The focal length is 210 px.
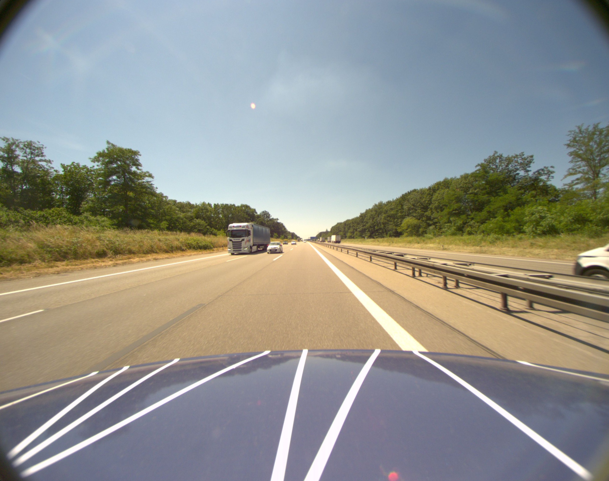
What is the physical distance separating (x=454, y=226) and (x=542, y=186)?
24.9 m

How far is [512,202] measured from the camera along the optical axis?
140 feet

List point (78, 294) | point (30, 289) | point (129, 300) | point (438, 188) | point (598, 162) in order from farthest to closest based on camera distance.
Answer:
point (438, 188), point (598, 162), point (30, 289), point (78, 294), point (129, 300)

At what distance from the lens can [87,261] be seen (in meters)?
15.5

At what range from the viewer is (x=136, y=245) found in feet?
68.3

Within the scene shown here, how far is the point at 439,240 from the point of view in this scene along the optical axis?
41.2 metres

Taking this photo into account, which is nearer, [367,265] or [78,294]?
[78,294]

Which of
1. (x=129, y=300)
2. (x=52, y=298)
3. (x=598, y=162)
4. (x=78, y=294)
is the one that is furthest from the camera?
(x=598, y=162)

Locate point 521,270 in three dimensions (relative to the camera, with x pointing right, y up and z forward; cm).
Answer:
(1149, -145, 1137)

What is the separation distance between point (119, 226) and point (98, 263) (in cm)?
1854

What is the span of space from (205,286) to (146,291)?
1.86m

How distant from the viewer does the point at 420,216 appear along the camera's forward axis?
71934mm

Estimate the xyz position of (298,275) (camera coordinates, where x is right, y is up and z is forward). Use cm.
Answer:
(-35, -151, 985)

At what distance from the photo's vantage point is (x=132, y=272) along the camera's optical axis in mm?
13062

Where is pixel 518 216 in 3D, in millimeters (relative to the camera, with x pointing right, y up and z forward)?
(35439, 4380, 35558)

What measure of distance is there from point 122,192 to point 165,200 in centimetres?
2522

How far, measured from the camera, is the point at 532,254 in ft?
72.1

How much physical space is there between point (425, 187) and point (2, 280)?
304ft

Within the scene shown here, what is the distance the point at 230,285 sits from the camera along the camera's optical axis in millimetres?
8160

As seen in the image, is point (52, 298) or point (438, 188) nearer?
point (52, 298)

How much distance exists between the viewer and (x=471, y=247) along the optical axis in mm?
31409

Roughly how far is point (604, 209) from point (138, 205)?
5504cm
